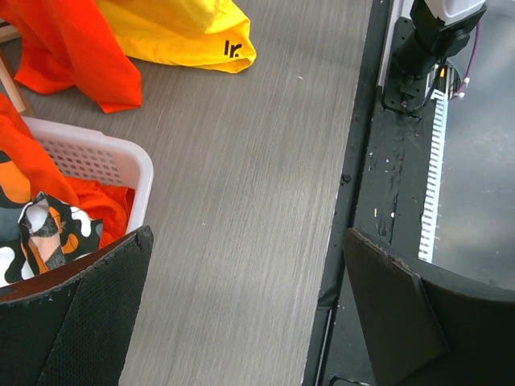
Tell me the sideways offset of the orange garment at [72, 48] relative to the end effector.
(1) left 18 centimetres (2) right 18 centimetres
(1)

Along the line the hand is pointing, how far ahead of the fingertips does the orange garment at [72, 48] lie?
(1) 76 centimetres (2) 12 centimetres (3) 41 centimetres (4) 23 centimetres
(4)

Which side would I find the white basket at [86, 154] on relative to my fingers, left or right?
(1) right (2) left
(2)

How far should the end effector advance along its axis to be level with the white basket at [86, 154]?
(1) 37 centimetres (2) 18 centimetres
(2)

